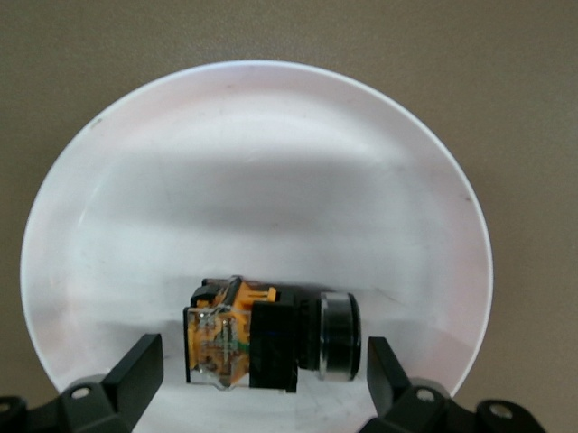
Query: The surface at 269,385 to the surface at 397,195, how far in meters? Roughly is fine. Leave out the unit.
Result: 0.09
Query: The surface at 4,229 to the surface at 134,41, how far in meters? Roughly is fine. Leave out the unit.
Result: 0.10
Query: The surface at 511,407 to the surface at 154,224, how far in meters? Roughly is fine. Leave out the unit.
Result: 0.14
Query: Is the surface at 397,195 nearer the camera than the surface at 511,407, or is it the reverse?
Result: surface at 511,407
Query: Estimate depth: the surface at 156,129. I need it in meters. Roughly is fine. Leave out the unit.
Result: 0.13
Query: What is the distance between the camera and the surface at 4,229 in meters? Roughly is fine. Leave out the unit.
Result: 0.15
